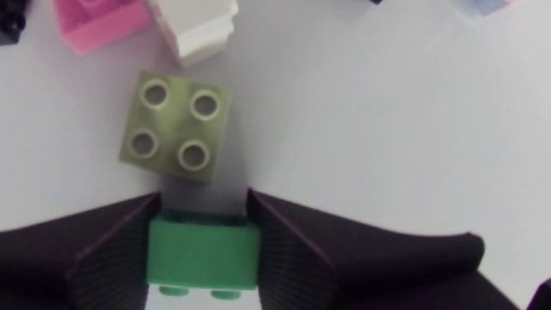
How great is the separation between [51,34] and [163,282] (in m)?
0.109

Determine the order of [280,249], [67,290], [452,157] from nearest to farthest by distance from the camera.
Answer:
1. [67,290]
2. [280,249]
3. [452,157]

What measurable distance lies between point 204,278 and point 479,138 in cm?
15.2

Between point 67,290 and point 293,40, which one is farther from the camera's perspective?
point 293,40

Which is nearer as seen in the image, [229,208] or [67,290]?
[67,290]

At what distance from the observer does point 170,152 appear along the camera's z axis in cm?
9.4

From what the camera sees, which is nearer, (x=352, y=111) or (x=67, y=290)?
(x=67, y=290)

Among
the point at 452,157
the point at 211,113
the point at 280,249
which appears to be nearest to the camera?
the point at 280,249

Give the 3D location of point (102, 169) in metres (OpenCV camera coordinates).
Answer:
(-0.064, 0.007, 0.108)

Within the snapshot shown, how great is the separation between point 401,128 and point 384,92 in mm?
17

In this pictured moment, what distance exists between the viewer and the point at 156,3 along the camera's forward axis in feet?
0.291

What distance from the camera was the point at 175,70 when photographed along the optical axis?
0.380 feet

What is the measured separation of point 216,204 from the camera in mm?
117

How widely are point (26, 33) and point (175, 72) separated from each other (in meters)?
0.073

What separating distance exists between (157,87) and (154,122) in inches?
0.46

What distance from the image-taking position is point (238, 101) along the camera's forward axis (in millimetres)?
121

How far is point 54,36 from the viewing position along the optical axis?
0.104m

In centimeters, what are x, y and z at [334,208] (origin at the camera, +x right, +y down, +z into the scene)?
(2.4, 2.2, 12.7)

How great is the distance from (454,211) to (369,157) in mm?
60

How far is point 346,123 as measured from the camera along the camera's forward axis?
0.428 ft

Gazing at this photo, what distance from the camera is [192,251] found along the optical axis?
8.1 centimetres

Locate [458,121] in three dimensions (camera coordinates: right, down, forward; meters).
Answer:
(0.095, -0.014, 0.146)

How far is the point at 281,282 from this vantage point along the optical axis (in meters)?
0.071
